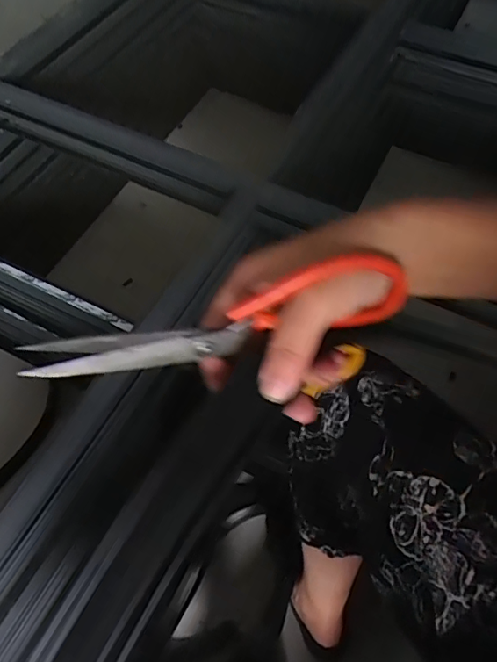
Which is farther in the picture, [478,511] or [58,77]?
[58,77]

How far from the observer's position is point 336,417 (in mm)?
544

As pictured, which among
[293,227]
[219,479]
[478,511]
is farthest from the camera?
[293,227]

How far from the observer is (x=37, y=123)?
97.8 cm

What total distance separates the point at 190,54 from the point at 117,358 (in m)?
1.529

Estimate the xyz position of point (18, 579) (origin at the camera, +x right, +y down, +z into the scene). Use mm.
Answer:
(-265, 287, 589)

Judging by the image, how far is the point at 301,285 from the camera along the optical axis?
26.0cm

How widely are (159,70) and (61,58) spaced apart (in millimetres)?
319

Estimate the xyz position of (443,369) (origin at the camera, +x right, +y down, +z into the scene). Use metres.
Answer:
(0.192, 0.037, 0.500)

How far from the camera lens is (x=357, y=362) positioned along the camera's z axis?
1.081 feet

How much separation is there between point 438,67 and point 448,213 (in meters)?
1.157

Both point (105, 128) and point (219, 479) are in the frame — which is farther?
point (105, 128)

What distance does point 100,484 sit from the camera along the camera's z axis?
63.3 centimetres

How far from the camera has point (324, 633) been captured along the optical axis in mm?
751

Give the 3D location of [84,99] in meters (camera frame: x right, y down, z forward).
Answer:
(-0.447, -0.631, 1.392)

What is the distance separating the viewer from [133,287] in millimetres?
1511

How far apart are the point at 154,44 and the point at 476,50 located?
2.877 feet

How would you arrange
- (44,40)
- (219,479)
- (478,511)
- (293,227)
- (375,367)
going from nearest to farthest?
(478,511), (375,367), (219,479), (293,227), (44,40)

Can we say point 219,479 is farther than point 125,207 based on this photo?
No

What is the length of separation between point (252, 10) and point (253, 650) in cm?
146.8

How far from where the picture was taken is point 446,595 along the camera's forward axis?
466 mm

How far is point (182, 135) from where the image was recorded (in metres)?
1.714

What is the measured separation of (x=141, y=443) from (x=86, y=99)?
3.680ft
